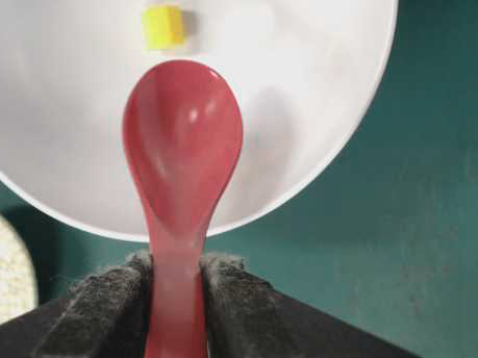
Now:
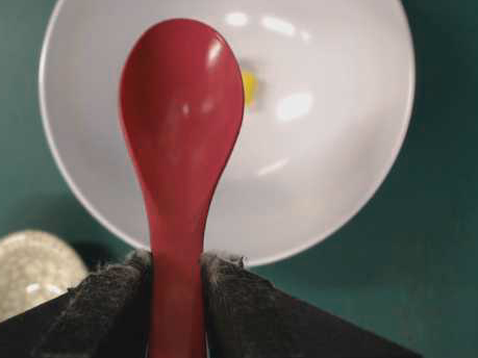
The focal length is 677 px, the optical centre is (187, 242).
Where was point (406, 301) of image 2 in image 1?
[408, 257]
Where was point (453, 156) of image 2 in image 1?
[464, 74]
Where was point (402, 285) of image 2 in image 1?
[402, 238]
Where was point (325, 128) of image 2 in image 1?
[295, 50]
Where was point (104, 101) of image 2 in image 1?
[12, 37]
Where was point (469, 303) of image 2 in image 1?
out of view
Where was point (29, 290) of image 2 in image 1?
out of view
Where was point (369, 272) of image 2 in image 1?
[361, 224]
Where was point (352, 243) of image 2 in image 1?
[339, 190]
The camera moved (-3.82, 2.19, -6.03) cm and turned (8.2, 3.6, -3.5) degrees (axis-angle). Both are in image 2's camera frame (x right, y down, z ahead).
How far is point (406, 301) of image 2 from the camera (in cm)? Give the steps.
In image 1: (408, 257)
Lens distortion: small
Corrected for the turn = (408, 257) rotated by (-8.2, -3.6, 3.5) degrees = (360, 366)
Shift in y = 366 − 301 = 65 px
Pixels from centre = 366 − 242 = 124 px
Depth = (focal length × move down − pixels from centre × move ahead) ÷ shift = (677 × 2.19 − 124 × (-6.03)) ÷ 65 = (1482.63 − (-747.72)) ÷ 65 = 2230.35 ÷ 65 = 34.3 cm
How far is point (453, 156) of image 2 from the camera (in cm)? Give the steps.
In image 1: (464, 74)
Lens distortion: small
Corrected for the turn = (464, 74) rotated by (-8.2, -3.6, 3.5) degrees = (416, 192)
Shift in x = 416 − 453 = -37 px
Pixels from centre = 416 − 187 = 229 px
Depth = (focal length × move right − pixels from centre × move ahead) ÷ shift = (677 × (-3.82) − 229 × (-6.03)) ÷ (-37) = (-2586.14 − (-1380.87)) ÷ (-37) = -1205.27 ÷ (-37) = 32.6 cm
